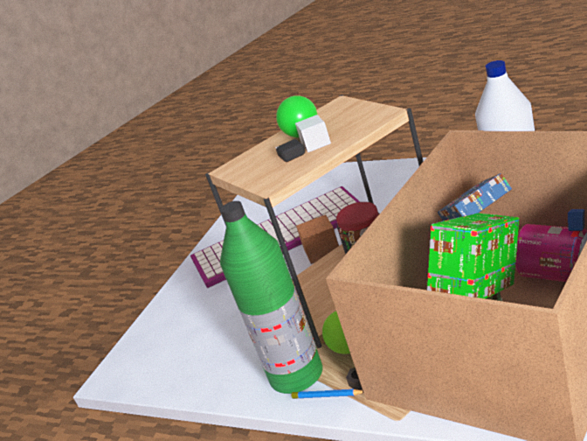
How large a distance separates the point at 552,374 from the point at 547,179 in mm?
415

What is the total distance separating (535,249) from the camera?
1155 millimetres

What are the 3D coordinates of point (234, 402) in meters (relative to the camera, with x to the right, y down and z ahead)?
(-0.091, 0.281, 1.177)

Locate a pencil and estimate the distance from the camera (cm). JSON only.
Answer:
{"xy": [325, 394], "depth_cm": 111.8}

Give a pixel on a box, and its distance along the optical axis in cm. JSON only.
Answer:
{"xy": [473, 255], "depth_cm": 95.9}

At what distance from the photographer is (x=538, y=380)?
2.892 ft

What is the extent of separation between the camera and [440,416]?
1.02 m

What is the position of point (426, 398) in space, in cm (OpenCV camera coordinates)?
(17.8, 23.8, 101.7)

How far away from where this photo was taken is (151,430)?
6.977 feet

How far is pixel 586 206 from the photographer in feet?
3.86

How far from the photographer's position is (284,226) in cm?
156.3

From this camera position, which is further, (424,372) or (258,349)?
(258,349)

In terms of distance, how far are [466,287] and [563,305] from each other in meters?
0.16

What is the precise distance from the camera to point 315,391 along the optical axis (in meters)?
1.13

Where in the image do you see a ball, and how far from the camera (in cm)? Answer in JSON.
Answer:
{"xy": [294, 114], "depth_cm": 119.2}

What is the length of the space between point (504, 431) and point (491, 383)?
3.30 inches

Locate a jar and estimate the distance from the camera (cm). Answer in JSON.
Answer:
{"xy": [549, 251], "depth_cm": 114.3}

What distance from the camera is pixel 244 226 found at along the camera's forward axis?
1.04 meters

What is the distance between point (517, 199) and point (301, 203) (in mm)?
540
